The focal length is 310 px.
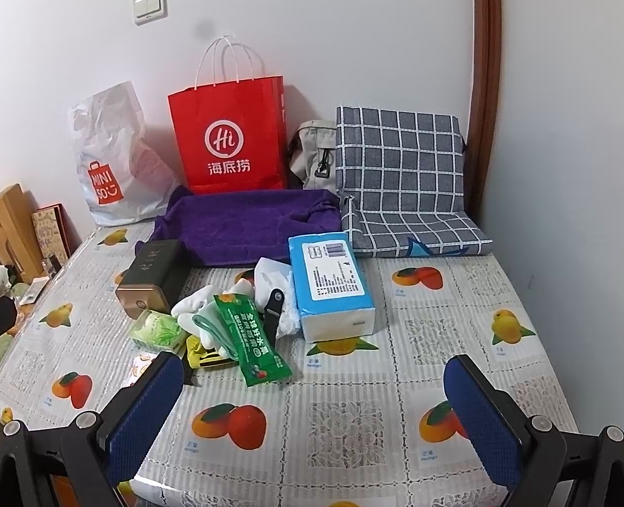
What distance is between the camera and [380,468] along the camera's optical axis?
242 millimetres

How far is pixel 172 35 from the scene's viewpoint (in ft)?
1.78

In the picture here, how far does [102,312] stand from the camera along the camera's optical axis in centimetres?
42.1

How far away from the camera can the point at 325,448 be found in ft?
0.86

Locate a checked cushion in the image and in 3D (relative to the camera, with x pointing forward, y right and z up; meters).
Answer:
(403, 182), at (0.583, 0.181, 0.142)

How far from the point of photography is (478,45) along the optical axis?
1.785 ft

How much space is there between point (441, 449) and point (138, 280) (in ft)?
1.43

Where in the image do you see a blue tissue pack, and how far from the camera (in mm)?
[333,285], 377 mm

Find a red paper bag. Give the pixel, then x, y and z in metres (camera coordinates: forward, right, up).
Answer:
[233, 137], at (0.597, -0.163, 0.243)

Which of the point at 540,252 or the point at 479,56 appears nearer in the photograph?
the point at 540,252

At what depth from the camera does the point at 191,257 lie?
0.49 meters

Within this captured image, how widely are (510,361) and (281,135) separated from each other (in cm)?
59.8

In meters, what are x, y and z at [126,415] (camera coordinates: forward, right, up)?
(0.064, -0.051, -0.043)

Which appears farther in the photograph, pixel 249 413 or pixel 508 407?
pixel 249 413

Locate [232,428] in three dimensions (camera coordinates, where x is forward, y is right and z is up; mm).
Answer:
(282, -85, -185)

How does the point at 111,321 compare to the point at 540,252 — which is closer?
the point at 111,321

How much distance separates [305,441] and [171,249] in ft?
1.11

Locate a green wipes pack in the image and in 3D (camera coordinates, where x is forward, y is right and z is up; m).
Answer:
(158, 330), at (0.363, -0.203, -0.099)

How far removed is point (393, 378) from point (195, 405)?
23.2cm

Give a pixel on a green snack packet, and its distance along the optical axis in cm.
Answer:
(253, 345), 33.3 cm

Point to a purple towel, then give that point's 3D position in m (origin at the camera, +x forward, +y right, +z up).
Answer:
(248,224), at (0.602, -0.126, 0.057)

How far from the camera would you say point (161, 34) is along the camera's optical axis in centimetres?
53.8

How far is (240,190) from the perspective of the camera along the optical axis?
668 mm
